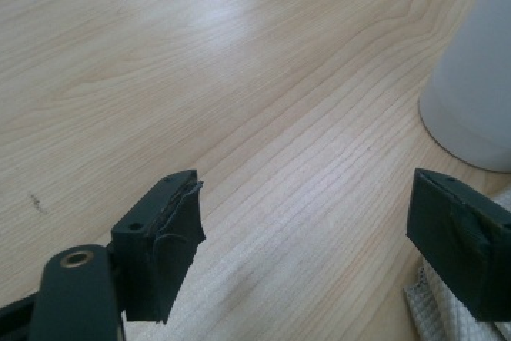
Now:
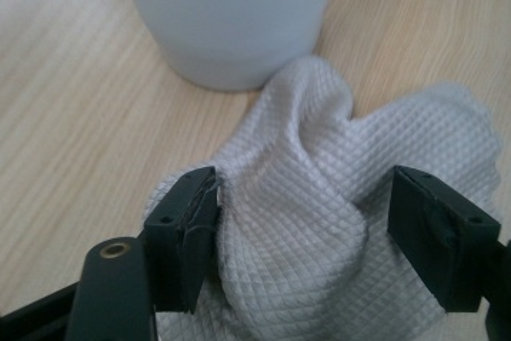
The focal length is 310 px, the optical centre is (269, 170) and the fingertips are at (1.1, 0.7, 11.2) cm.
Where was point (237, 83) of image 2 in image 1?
[484, 162]
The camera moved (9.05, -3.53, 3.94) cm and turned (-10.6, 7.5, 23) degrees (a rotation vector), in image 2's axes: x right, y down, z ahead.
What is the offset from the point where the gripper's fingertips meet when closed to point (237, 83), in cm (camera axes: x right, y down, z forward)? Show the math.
Same point in image 1: (484, 162)
Lens distortion: small
Corrected for the turn = (484, 162) rotated by (10.6, -7.5, -23) degrees = (407, 34)
Parallax in x = 407 - 237 = 170 px
Pixels from centre = 407 - 269 = 138 px
Depth = (focal length × move right - pixels from centre × move ahead) / parallax = (310 × 9.05 - 138 × 3.94) / 170 = (2805.5 - 543.72) / 170 = 2261.78 / 170 = 13.3 cm
Right of the camera = (x - centre x) × depth / focal length = (237 - 269) × 13.3 / 310 = -1.4 cm
Down from the camera = (y - centre y) × depth / focal length = (83 - 170) × 13.3 / 310 = -3.7 cm
Offset = (right, down, depth) - fingertips = (-1.4, -3.7, 13.3) - (1.1, 0.7, 11.2) = (-2.5, -4.4, 2.1) cm
If I closed now, would that point be between the fingertips? no
